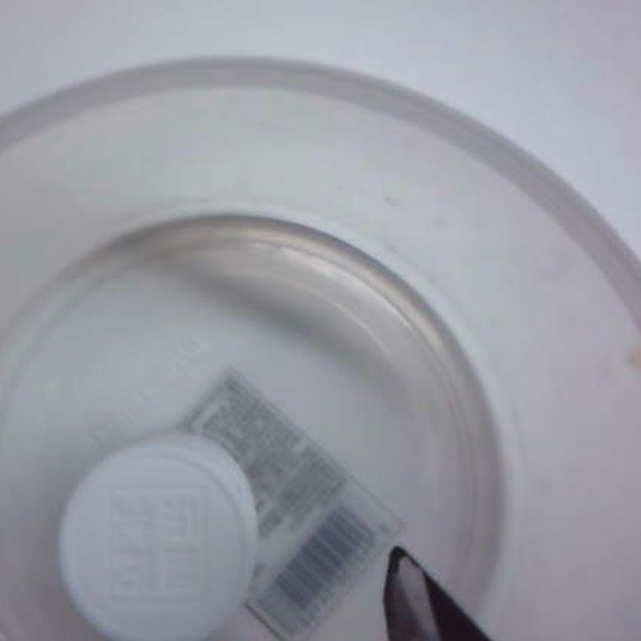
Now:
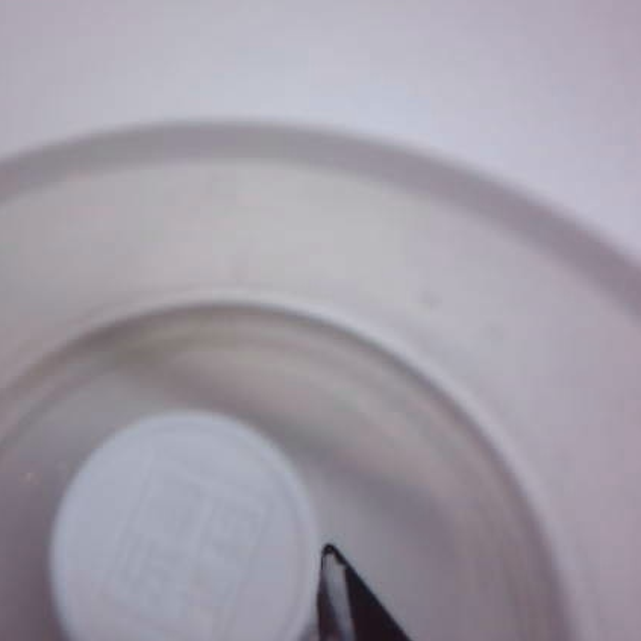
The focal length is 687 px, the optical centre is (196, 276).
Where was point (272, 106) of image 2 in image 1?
[269, 52]
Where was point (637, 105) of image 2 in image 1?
[568, 52]
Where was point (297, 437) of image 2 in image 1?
[287, 317]
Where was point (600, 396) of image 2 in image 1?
[528, 284]
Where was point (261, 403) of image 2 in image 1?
[258, 292]
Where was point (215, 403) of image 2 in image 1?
[222, 292]
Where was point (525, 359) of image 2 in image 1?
[469, 256]
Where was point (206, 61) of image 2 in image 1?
[215, 14]
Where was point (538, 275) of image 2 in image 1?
[483, 189]
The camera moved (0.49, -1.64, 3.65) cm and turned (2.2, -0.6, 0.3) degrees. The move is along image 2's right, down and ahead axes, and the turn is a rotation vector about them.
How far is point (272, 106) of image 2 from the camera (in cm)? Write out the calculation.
Match in image 1: (269, 52)
Lens distortion: small
Without the rotation = (269, 52) rotated by (-2.2, 0.6, -0.3) degrees = (274, 80)
Disparity in y = 80 - 106 = -26 px
Pixels from centre = 80 - 276 = -196 px
Depth = (focal length * move down - pixels from centre * move ahead) / disparity = (687 * (-1.64) - (-196) * 3.65) / (-26) = (-1126.68 - (-715.4)) / (-26) = -411.28 / (-26) = 15.8 cm
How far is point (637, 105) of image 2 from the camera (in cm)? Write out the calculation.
Match in image 1: (568, 52)
Lens distortion: small
Without the rotation = (568, 52) rotated by (-2.2, 0.6, -0.3) degrees = (572, 78)
Disparity in x = 572 - 637 = -65 px
Pixels from centre = 572 - 196 = 376 px
Depth = (focal length * move right - pixels from centre * move ahead) / disparity = (687 * 0.49 - 376 * 3.65) / (-65) = (336.63 - 1372.4) / (-65) = -1035.77 / (-65) = 15.9 cm
